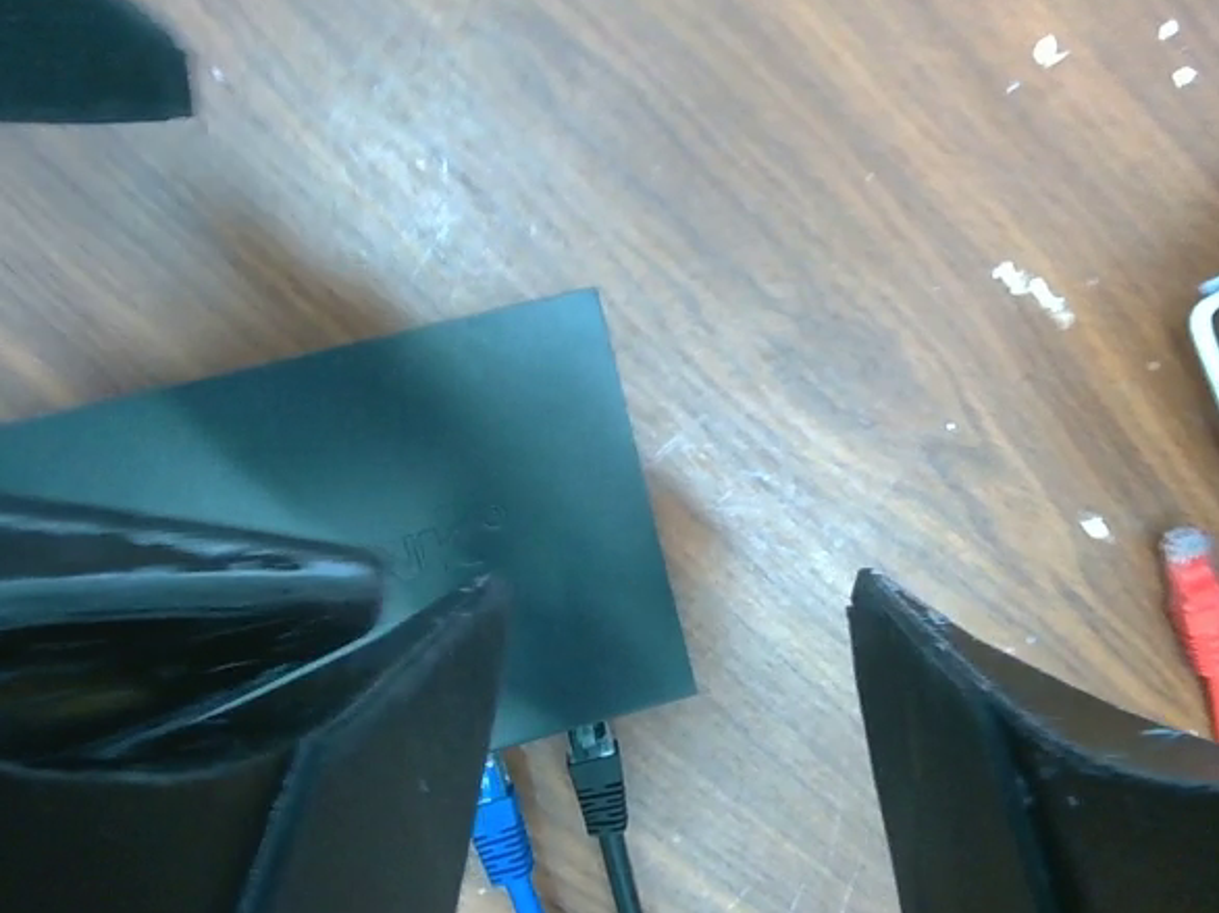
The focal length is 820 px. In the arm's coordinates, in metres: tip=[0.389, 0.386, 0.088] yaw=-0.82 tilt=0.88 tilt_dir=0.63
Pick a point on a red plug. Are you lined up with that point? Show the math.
Red plug: pixel (1199, 606)
Spot straight below the gripper: (649, 568)
Gap right in the picture ≈ 0.158 m
Gap up in the picture ≈ -0.014 m
Picture right, in the arm's axes = (cos(yaw), sin(yaw)) = (cos(-0.82), sin(-0.82)) = (0.682, -0.731)
Picture up, in the arm's axes = (-sin(yaw), cos(yaw)) = (0.731, 0.682)
Move = gap right · picture right + gap up · picture up = 0.158 · (0.682, -0.731) + (-0.014) · (0.731, 0.682) = (0.098, -0.125) m
New position = tip + move = (0.389, 0.386) + (0.098, -0.125) = (0.487, 0.261) m
Length of the move = √(0.098² + (-0.125)²) = 0.159 m
Lined up (within 0.02 m)? 0.159 ≥ 0.02, so no
